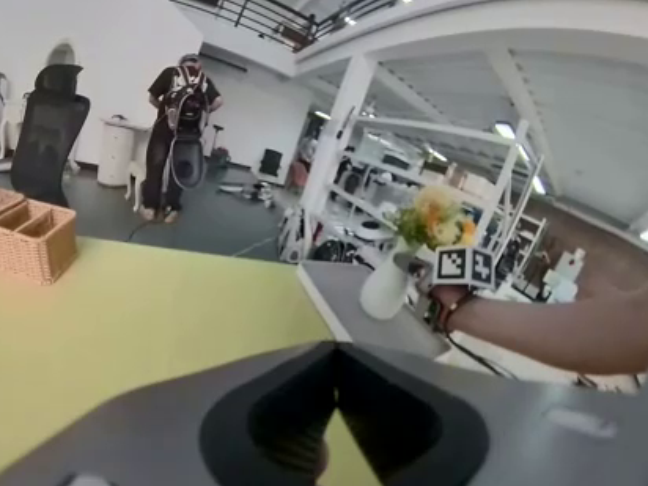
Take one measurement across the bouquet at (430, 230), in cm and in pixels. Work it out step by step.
Actual size ≈ 13.0 cm
Endpoints: (412, 247), (459, 205)
Size in the image = √((459 − 412)² + (247 − 205)²) = 63 px
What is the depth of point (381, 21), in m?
2.04
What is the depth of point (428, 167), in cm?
205.0
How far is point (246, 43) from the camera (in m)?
3.50
